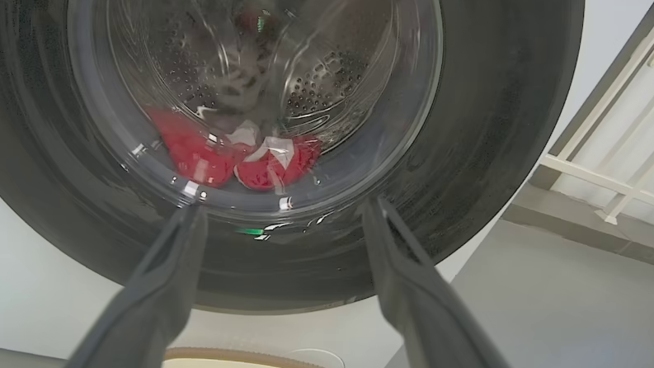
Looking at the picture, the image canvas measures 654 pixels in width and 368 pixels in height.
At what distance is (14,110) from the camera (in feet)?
0.888

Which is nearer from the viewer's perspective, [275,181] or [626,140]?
[275,181]

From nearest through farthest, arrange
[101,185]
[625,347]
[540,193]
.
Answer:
[101,185] < [625,347] < [540,193]

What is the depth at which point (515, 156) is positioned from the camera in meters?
0.338

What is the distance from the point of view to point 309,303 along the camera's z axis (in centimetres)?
39.9

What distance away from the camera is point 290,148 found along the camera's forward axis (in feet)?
1.365

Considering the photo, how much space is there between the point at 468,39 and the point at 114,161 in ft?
0.988

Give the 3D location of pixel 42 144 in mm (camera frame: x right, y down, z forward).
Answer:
(-218, -29, 290)

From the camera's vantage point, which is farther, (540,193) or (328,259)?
(540,193)

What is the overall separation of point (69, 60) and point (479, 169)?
338 millimetres

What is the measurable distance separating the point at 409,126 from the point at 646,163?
1.423 metres

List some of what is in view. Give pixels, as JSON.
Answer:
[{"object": "drum", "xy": [312, 92]}]

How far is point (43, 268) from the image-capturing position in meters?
0.396

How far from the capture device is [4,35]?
24.6 centimetres

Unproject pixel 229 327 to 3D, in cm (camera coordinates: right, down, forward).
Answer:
(-11.3, 16.5, 47.7)

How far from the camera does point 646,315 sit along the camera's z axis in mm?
1230

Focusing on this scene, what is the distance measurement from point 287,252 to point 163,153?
152 millimetres

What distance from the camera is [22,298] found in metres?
0.417
